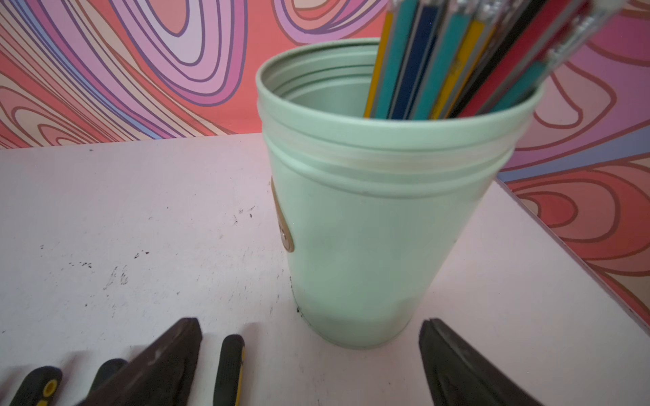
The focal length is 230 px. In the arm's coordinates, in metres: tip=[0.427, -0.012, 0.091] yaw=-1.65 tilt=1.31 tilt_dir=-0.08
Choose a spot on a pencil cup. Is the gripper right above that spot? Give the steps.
Pencil cup: pixel (353, 199)
Spot straight below the gripper: (317, 385)
Error right in the image ≈ 0.013 m
Error up in the image ≈ 0.025 m
Image right, in the arm's axes = (cos(yaw), sin(yaw)) = (cos(-1.65), sin(-1.65)) = (-0.079, -0.997)
Image up, in the arm's axes = (-sin(yaw), cos(yaw)) = (0.997, -0.079)
Move = error right × image right + error up × image up = 0.013 × (-0.079, -0.997) + 0.025 × (0.997, -0.079) = (0.024, -0.015) m
Target = tip + move = (0.427, -0.012) + (0.024, -0.015) = (0.451, -0.027) m
Length of the move = √(0.024² + (-0.015)²) = 0.028 m
Lined up (within 0.02 m)? 0.028 ≥ 0.02, so no
